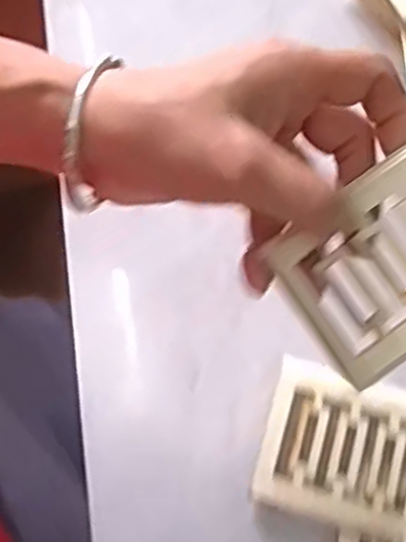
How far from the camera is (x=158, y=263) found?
1.261 feet

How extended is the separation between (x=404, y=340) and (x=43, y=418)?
0.232m

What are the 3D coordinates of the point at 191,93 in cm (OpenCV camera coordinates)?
(-0.4, -6.1, 24.7)

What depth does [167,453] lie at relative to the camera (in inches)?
14.70

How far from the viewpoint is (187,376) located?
0.380 m

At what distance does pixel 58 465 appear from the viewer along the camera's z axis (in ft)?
1.393

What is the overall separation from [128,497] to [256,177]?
19.2 cm

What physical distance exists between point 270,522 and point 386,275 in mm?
144

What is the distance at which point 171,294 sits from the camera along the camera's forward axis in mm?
384

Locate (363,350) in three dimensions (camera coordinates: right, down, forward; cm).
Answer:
(6.1, 3.0, 28.2)

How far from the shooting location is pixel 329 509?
1.172 ft

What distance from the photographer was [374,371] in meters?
0.282

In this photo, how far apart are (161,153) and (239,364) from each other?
162 millimetres

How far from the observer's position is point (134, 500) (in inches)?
14.52

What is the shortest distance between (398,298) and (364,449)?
11.0 cm

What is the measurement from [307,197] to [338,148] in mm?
46

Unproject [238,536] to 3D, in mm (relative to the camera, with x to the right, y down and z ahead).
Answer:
(17, 122, 362)

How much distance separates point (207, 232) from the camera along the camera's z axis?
0.382 meters
